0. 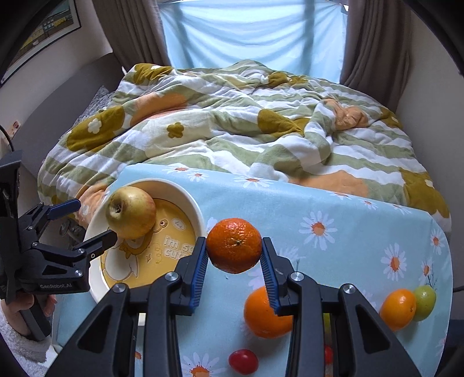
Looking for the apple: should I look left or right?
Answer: Left
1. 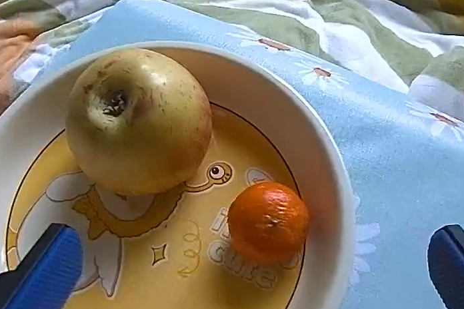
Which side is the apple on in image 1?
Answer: Left
